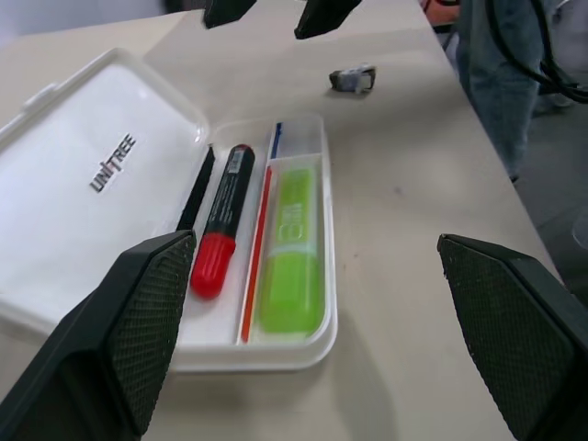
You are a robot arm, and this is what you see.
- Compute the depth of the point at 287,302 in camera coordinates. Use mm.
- roughly 159 millimetres
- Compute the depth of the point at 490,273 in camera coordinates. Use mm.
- roughly 78 millimetres
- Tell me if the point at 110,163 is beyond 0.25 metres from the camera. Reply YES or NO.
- NO
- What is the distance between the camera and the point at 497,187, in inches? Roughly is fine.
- roughly 8 inches
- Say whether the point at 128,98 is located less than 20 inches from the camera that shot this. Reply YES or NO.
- YES
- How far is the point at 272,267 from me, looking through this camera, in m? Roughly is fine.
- roughly 0.18 metres
